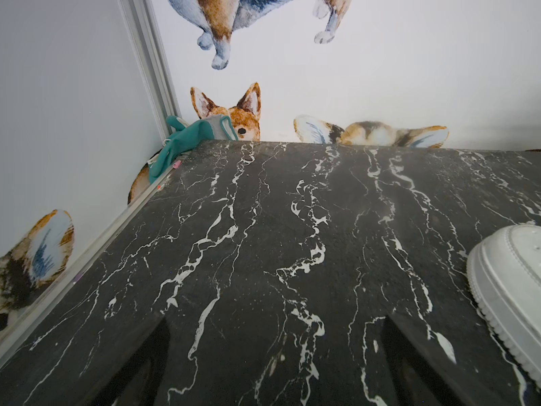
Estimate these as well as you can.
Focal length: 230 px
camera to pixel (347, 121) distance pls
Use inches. 17 inches or so.
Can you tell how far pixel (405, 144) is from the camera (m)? The depth is 0.44 meters.
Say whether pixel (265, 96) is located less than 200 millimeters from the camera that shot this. No.
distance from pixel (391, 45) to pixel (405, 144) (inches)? I get 7 inches.
